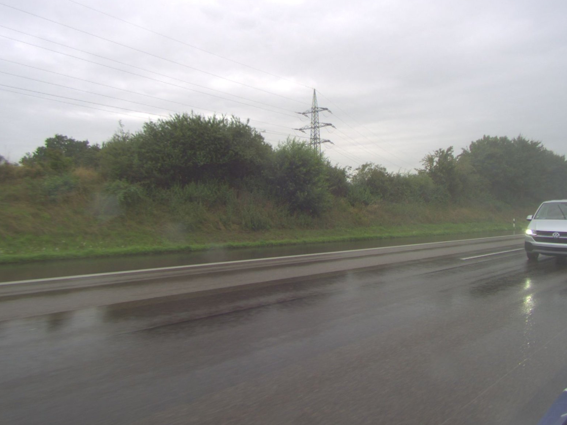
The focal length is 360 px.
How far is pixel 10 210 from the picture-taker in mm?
14162

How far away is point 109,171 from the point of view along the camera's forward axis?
61.1 ft

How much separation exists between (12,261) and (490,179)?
176 ft

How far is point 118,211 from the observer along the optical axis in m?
16.6

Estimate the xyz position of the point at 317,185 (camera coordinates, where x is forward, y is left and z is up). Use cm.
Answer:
(2320, -219, 165)

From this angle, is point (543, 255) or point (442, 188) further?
point (442, 188)

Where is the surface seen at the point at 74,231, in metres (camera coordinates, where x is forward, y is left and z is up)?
(14.19, 8.17, -0.72)

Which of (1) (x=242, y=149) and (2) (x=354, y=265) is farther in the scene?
(1) (x=242, y=149)

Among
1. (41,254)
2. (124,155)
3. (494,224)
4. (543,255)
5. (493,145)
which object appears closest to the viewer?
(41,254)

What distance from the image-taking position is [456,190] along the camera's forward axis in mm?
41388

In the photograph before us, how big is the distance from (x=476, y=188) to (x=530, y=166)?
17197 mm

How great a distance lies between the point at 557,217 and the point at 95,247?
15.1 m

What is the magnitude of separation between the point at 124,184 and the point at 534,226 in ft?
55.7

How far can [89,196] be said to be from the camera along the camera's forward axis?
17274 mm

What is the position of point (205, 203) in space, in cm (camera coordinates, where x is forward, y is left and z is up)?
(2018, 430, 47)

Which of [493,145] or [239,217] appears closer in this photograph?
[239,217]

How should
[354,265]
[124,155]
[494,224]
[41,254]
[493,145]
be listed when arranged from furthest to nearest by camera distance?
[493,145] > [494,224] > [124,155] > [41,254] > [354,265]

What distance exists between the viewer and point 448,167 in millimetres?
41665

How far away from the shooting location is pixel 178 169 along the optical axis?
20.6 meters

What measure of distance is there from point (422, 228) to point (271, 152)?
43.5ft

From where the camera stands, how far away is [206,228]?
1795 centimetres

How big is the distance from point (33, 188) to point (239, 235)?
923 cm

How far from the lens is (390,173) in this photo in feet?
116
